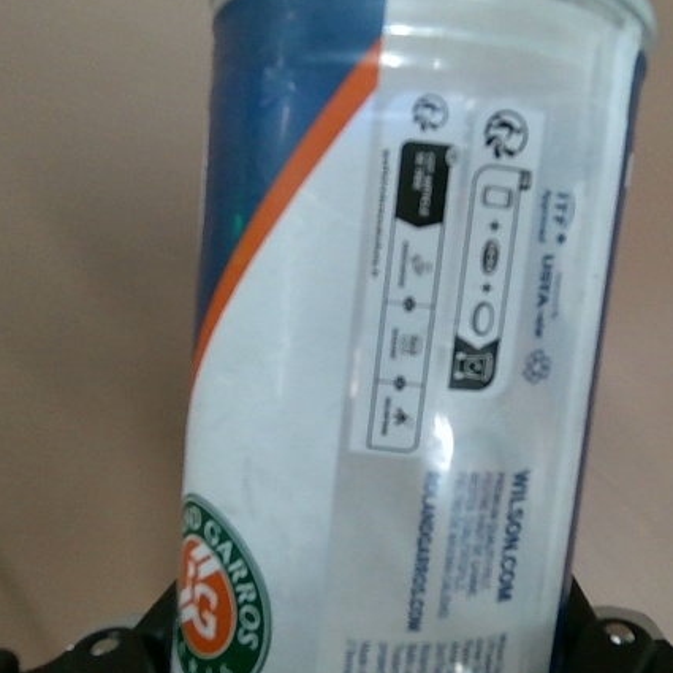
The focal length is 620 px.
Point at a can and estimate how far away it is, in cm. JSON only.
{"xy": [422, 114], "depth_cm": 8.6}
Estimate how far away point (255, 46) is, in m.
0.090
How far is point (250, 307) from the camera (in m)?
0.092
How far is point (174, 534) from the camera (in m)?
0.235
